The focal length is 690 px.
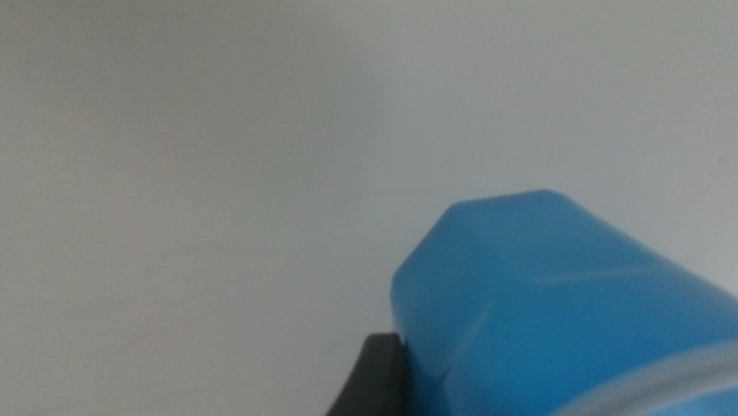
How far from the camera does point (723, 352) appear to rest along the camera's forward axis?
189mm

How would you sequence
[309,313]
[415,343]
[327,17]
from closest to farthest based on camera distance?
[415,343]
[327,17]
[309,313]

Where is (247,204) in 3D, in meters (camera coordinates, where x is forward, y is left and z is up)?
(0.176, 0.030, 0.001)

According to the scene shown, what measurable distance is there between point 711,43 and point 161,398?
0.172 metres

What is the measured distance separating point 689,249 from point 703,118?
38 millimetres

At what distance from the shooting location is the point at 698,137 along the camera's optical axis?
0.183 meters

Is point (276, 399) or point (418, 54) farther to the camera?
point (276, 399)

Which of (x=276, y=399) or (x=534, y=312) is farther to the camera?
(x=276, y=399)

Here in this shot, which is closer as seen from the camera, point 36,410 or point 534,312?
point 534,312

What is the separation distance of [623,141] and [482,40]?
0.048 m

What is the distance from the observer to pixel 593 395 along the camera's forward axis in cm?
15.9

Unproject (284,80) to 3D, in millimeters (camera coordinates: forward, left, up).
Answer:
(167, 20, 30)

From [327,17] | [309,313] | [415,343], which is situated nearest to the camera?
[415,343]

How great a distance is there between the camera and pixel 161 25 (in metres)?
0.161

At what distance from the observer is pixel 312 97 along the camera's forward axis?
0.169m

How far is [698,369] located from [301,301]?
0.108 meters

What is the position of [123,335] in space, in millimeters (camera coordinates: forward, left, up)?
(183, 63, -33)

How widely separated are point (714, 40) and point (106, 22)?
14.8cm

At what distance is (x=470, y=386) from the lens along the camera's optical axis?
9.7cm

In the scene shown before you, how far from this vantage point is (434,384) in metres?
0.102

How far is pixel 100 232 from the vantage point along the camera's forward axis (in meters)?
0.174

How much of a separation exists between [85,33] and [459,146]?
3.59 inches

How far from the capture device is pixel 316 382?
0.193 metres
